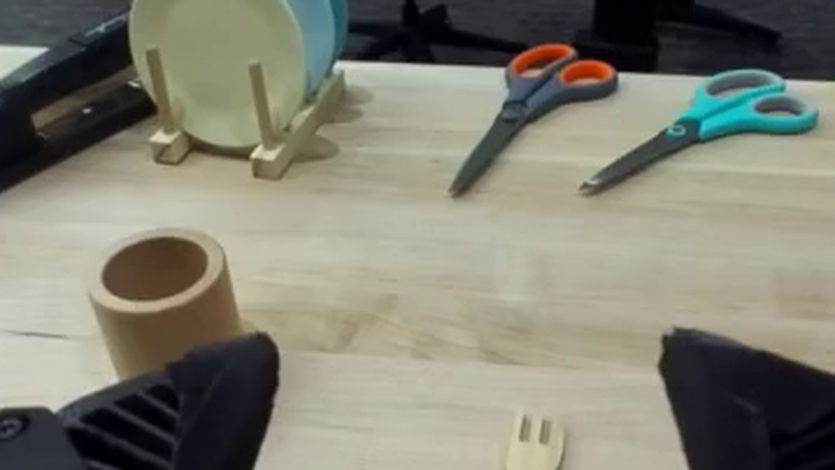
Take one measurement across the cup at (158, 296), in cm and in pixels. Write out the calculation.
Physical size ~ 5.7 cm
Edges: (96, 321), (228, 270)
Size in the image = sqrt((228 - 96)**2 + (321 - 270)**2) = 142 px
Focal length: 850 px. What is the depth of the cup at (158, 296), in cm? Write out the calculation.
Distance = focal length * physical size / size in the image = 850 * 5.7 / 142 = 34.1 cm
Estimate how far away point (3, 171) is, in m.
0.509
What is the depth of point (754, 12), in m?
2.705
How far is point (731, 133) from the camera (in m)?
0.565
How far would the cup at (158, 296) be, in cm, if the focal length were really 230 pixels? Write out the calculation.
Distance = focal length * physical size / size in the image = 230 * 5.7 / 142 = 9.2 cm
